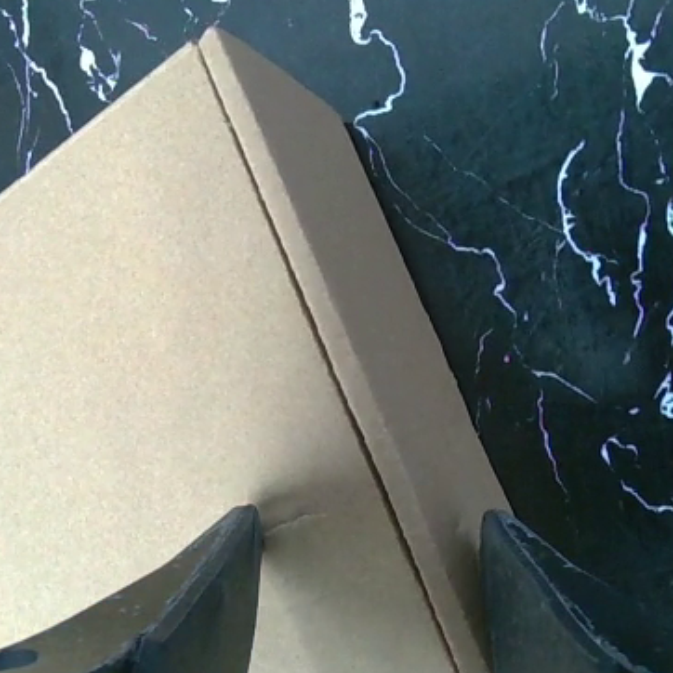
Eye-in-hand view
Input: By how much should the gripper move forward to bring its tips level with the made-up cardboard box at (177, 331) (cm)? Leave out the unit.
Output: 3.4
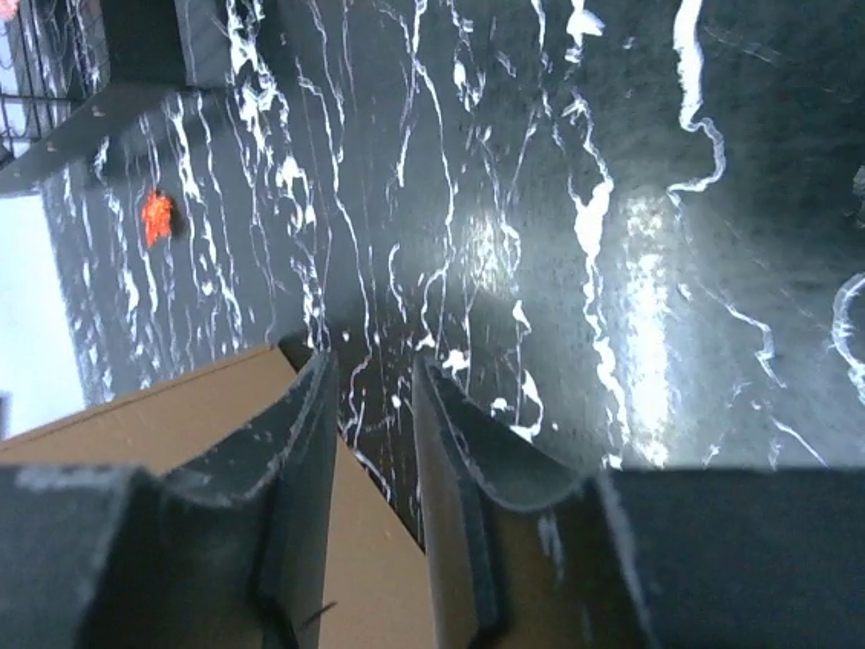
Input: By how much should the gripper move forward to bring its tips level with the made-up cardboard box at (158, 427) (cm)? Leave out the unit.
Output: 7.3
